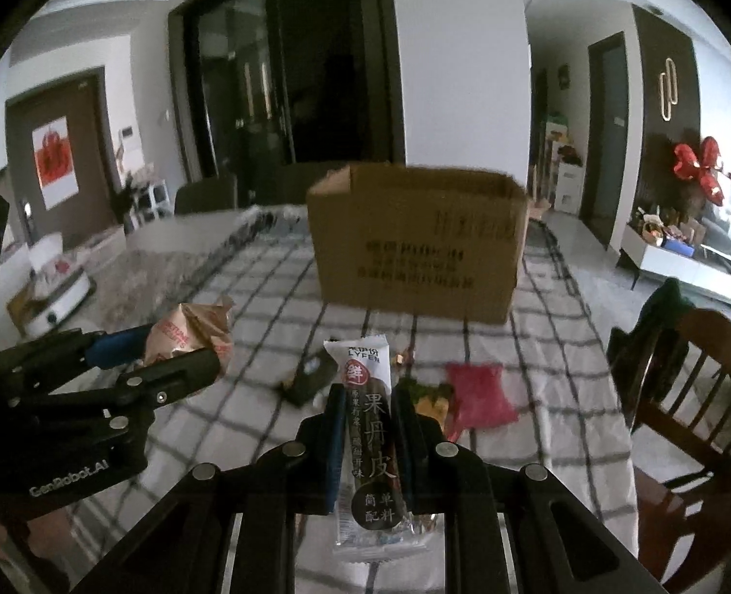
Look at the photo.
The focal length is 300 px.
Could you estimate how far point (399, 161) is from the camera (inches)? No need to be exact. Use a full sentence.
Seen from the camera, point (399, 161) lies at a depth of 53 inches.

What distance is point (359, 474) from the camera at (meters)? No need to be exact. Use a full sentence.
The camera sees point (359, 474) at a depth of 0.08 meters.

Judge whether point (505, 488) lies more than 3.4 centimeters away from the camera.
Yes

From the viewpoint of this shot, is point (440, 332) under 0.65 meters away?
Yes

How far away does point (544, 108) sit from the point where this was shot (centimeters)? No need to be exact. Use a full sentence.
The distance from the camera to point (544, 108) is 294 centimeters.

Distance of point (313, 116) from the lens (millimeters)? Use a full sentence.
The depth of point (313, 116) is 1490 millimeters.

